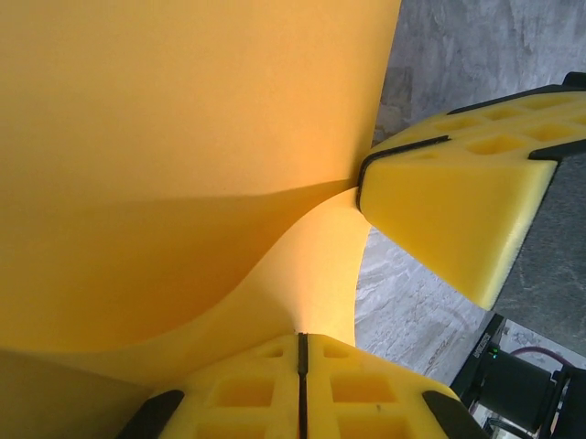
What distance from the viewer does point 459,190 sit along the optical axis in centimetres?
7.5

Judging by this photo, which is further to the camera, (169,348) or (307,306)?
(307,306)

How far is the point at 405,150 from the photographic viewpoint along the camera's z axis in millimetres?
90

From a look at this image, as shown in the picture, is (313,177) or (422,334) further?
(422,334)

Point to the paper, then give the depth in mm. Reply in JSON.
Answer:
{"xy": [182, 109], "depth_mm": 52}

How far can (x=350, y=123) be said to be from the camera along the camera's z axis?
0.085 meters

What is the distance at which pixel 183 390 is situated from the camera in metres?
0.064

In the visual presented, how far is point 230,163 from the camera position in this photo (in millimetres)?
62

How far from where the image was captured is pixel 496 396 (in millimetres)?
352

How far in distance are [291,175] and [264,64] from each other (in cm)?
2.2

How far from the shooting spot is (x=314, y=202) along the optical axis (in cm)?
8.3

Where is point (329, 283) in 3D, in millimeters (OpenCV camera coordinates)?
(8, 17, 97)

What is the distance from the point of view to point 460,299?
0.245m

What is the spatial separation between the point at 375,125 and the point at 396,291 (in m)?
0.075

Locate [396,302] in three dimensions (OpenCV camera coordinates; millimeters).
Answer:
(41, 34, 148)

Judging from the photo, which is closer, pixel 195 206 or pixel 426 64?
pixel 195 206

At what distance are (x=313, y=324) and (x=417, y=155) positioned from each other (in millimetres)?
51

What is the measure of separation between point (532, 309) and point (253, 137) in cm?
7.1
